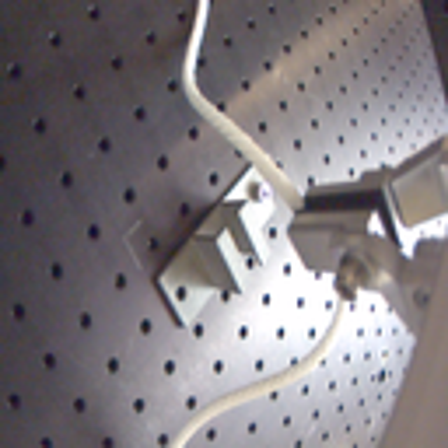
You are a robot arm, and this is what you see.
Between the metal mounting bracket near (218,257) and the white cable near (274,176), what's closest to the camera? the white cable
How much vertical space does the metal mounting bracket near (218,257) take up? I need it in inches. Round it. 1 inch
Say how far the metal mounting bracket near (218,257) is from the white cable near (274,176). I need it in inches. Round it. 2 inches
